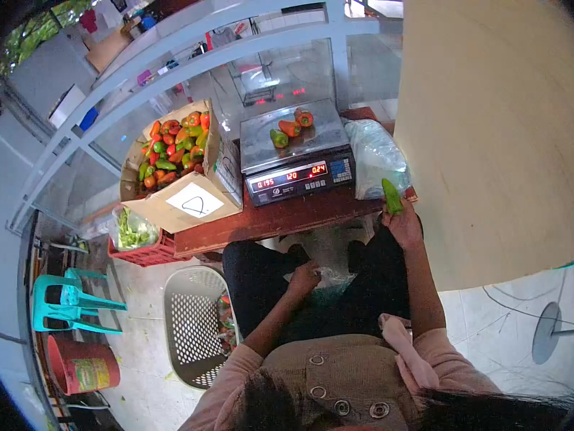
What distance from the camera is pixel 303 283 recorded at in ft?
1.731

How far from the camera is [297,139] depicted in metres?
0.674

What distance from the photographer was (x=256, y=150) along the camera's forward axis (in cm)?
68.7

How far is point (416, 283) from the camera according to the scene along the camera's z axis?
0.407 m

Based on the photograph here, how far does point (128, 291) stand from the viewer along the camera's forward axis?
4.008ft

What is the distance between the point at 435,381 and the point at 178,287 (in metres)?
0.858

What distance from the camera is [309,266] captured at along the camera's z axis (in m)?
0.577

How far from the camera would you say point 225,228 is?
2.300ft

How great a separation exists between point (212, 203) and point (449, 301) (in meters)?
1.121

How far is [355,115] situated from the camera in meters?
0.720

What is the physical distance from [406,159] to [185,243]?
0.821 meters

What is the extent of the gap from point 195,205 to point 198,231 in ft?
0.528

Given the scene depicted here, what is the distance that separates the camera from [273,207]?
2.316ft

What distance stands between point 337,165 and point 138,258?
3.945 ft

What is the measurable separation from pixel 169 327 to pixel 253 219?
0.529 meters

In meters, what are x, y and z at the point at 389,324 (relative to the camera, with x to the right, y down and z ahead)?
(0.191, 0.206, 0.344)

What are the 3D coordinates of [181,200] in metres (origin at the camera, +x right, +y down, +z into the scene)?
(-0.290, -0.040, 0.558)

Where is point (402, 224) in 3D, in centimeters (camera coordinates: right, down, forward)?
(27.1, 2.2, 46.8)
